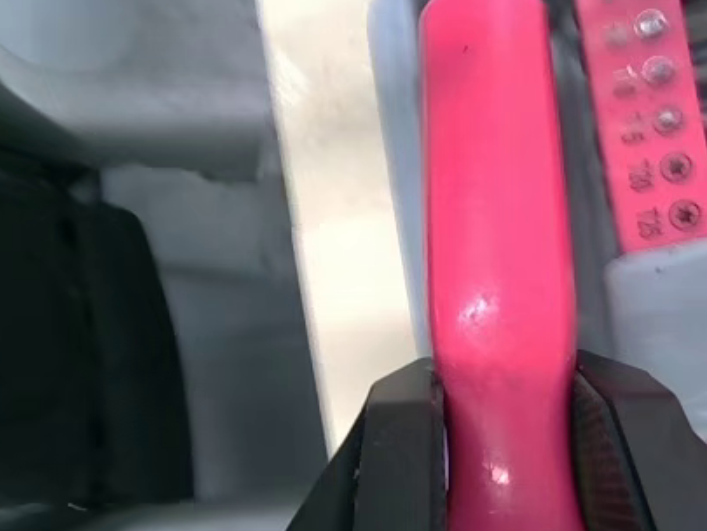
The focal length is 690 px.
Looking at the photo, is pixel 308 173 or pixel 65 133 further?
pixel 65 133

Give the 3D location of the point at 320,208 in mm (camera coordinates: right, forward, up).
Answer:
(-7, 146, 12)

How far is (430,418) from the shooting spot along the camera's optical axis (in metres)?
0.074

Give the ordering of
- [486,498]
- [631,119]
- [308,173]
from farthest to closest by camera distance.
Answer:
[308,173], [631,119], [486,498]

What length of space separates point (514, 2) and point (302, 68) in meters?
0.060

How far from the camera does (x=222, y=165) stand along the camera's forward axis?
0.329 metres

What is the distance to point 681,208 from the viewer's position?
101 mm

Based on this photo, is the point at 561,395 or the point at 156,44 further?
the point at 156,44

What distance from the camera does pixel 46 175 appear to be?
0.920ft

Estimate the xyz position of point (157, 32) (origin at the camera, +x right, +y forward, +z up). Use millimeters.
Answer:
(-77, 289, 92)

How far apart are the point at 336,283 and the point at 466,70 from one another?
5.8 cm

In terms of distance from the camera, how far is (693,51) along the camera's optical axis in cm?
10.7

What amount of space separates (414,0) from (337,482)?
8.2cm

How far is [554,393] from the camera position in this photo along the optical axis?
0.083 metres

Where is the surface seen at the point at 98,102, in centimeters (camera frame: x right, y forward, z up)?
(-9.5, 27.5, 6.1)

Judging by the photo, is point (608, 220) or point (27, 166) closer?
point (608, 220)

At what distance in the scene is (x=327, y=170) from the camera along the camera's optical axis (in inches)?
5.76

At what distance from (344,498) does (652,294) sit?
0.202ft

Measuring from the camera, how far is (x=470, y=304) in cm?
8.8

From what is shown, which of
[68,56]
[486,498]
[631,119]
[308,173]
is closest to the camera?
[486,498]

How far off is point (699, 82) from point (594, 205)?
25 mm

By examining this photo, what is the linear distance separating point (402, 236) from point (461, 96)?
0.025m

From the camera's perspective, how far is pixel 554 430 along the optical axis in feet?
0.268
